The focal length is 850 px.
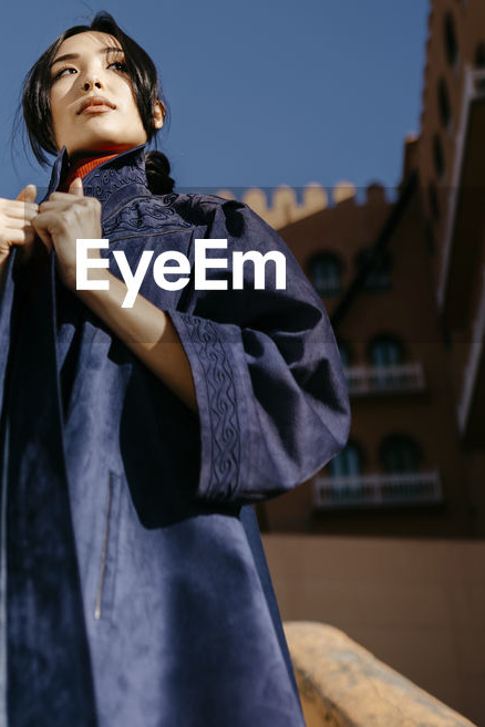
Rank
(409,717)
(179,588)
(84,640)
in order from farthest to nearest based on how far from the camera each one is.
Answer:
(409,717), (179,588), (84,640)

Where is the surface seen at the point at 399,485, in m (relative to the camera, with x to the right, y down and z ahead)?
(3.66, 2.81, 21.16)

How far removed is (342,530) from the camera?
20524 mm

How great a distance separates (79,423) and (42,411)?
0.40 feet

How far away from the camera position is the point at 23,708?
1.10 metres

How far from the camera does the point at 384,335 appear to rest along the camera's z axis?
2311 cm

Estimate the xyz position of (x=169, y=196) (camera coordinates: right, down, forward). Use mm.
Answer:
(-180, -415, 2077)

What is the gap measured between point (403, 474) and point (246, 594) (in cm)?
2067

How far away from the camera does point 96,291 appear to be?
153 centimetres

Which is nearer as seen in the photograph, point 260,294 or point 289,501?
point 260,294

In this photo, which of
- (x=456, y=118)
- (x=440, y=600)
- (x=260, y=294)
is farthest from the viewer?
(x=456, y=118)

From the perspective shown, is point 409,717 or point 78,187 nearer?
point 78,187

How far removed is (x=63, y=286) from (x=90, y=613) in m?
0.67

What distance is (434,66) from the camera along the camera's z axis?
20.7 m

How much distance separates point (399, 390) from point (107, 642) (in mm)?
20909

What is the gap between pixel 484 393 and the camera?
18077mm

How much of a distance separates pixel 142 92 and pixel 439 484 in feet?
64.1

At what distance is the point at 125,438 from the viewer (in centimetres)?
150

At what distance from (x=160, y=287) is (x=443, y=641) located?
32.5ft

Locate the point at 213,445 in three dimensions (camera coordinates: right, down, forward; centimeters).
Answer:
(-5, 13, 141)

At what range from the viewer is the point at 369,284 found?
2336cm

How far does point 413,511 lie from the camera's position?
20752mm

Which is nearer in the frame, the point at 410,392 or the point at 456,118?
the point at 456,118
